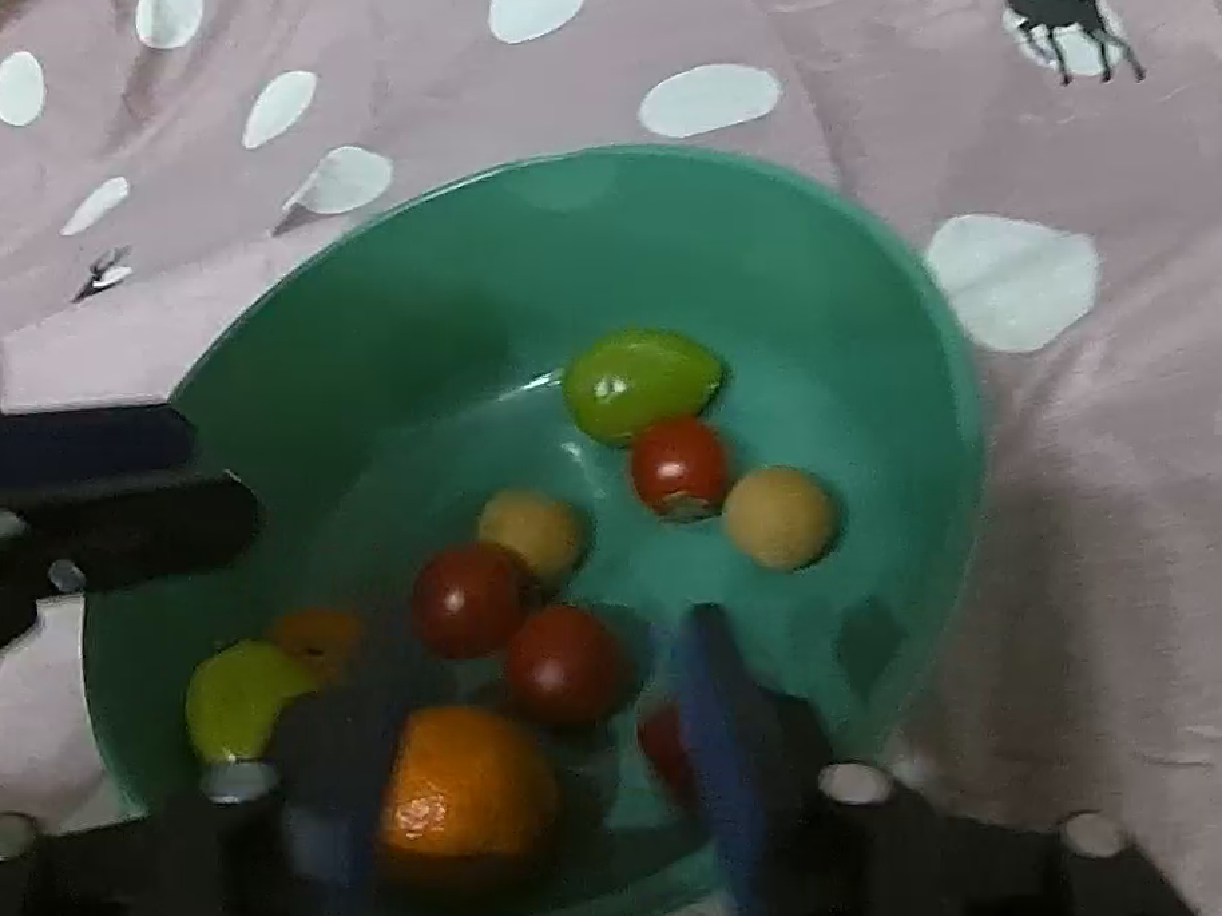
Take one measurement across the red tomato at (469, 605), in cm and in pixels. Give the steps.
Real size ≈ 2.9 cm
Opposite edges: (469, 543), (469, 657)
Size in the image = 657 − 543 = 114 px
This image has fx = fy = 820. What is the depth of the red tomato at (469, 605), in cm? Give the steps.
Depth = focal length × real size ÷ size in the image = 820 × 2.9 ÷ 114 = 20.9 cm
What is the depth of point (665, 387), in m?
0.231
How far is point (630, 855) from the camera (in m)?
0.165
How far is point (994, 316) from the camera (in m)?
0.240
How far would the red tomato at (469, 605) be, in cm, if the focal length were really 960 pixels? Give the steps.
Depth = focal length × real size ÷ size in the image = 960 × 2.9 ÷ 114 = 24.4 cm
